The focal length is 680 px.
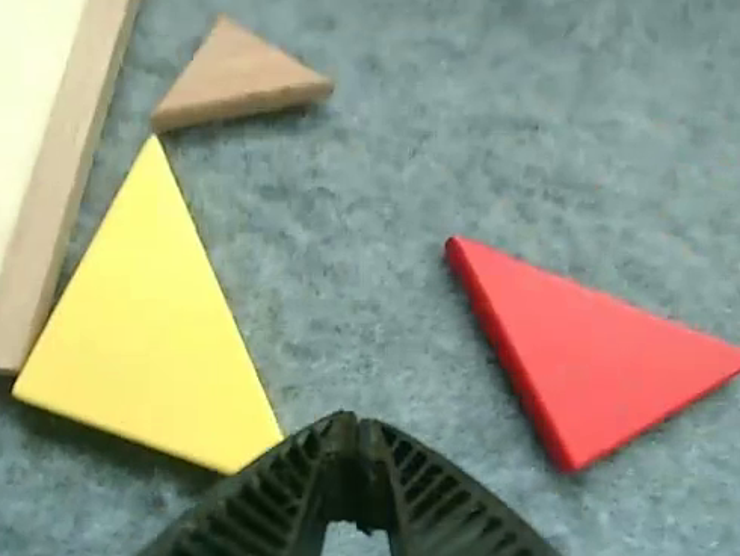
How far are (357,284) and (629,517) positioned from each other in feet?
0.31

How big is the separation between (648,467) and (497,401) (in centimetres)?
4.5

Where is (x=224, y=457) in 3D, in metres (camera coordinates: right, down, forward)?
(-0.032, 0.039, 0.150)

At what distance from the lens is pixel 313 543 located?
10.3 cm

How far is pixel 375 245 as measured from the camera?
0.600ft

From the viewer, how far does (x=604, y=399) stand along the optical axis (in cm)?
17.1

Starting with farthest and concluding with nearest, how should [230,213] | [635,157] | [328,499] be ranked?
[635,157] → [230,213] → [328,499]

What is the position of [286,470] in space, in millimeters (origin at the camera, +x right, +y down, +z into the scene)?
(-13, 31, 108)

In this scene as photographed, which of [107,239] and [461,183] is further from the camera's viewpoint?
[461,183]

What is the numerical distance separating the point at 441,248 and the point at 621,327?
0.05 meters

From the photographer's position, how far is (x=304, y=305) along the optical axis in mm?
174

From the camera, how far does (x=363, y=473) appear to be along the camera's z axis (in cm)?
11.3

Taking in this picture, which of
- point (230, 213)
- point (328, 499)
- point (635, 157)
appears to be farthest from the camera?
point (635, 157)

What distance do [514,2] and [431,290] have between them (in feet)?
0.33

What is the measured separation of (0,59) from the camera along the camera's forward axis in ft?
0.58

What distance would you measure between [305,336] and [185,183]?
0.05 m

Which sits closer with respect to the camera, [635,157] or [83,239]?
[83,239]

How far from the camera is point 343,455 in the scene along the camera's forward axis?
0.367ft

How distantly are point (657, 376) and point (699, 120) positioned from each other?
0.306 ft

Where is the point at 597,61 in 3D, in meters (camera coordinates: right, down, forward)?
(0.072, -0.069, 0.217)

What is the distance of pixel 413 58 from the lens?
8.00 inches

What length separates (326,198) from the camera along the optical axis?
0.18m

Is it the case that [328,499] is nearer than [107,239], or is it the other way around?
[328,499]
